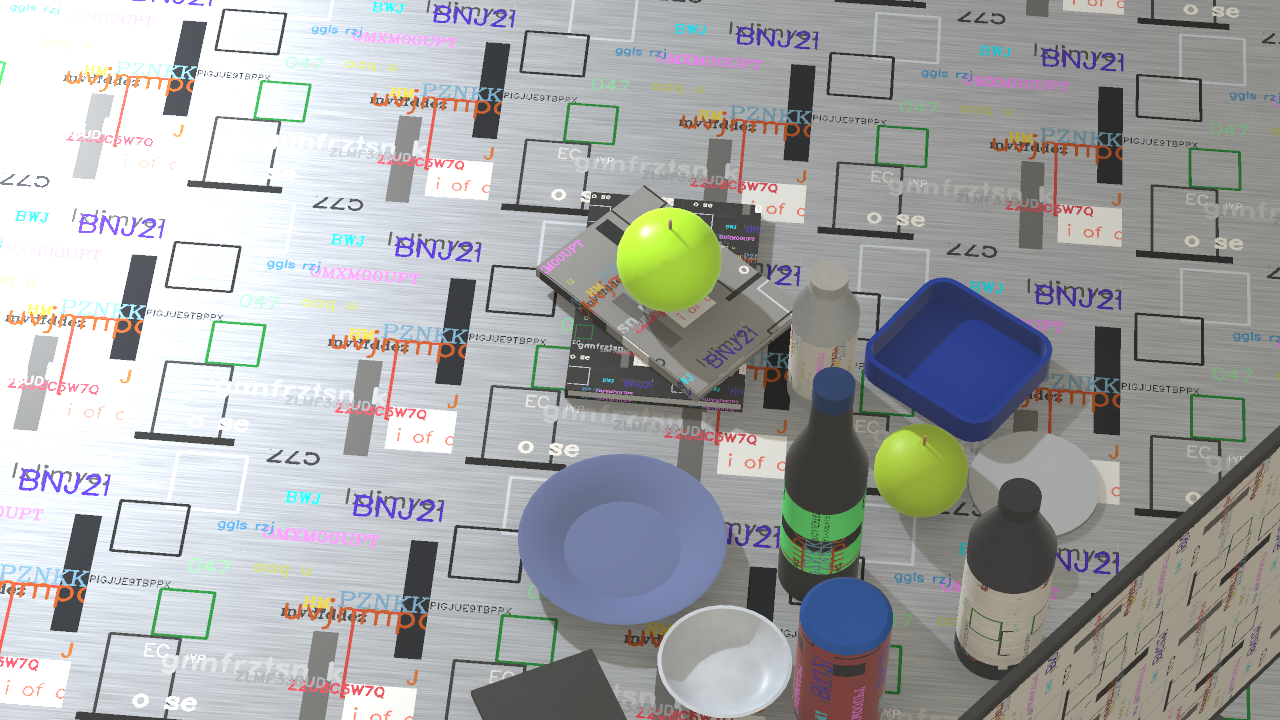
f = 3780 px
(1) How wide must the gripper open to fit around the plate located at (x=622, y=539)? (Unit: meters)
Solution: 0.16 m
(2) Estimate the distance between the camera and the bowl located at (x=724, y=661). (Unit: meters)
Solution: 2.77 m
